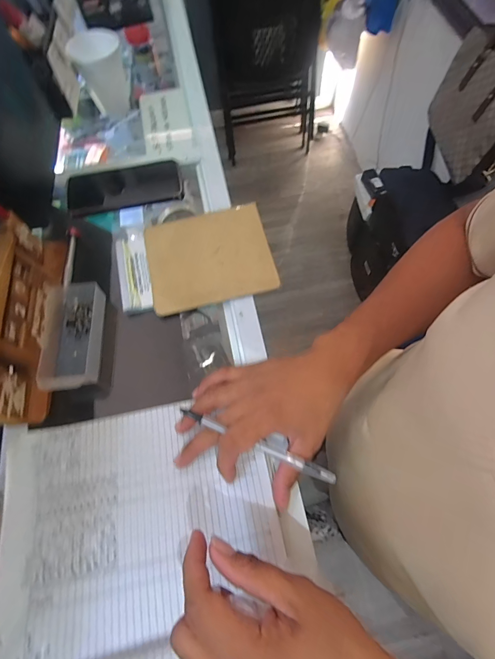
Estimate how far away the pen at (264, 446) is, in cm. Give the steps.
Edges: (182, 407), (336, 480)
Physical span across the view ≈ 15.6 cm
Span in the image = sqrt((336 - 182)^2 + (480 - 407)^2) = 170 px
Focal length ≈ 320 px
Depth = focal length * physical span / span in the image = 320 * 15.6 / 170 = 29.4 cm
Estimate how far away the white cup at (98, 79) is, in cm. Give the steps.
Edges: (77, 32), (126, 114)
Physical span across the view ≈ 15.0 cm
Span in the image = sqrt((126 - 77)^2 + (114 - 32)^2) = 96 px
Depth = focal length * physical span / span in the image = 320 * 15.0 / 96 = 50.0 cm
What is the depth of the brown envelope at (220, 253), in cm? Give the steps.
Edges: (149, 275), (269, 246)
Physical span across the view ≈ 15.9 cm
Span in the image = sqrt((269 - 149)^2 + (275 - 246)^2) = 123 px
Depth = focal length * physical span / span in the image = 320 * 15.9 / 123 = 41.4 cm
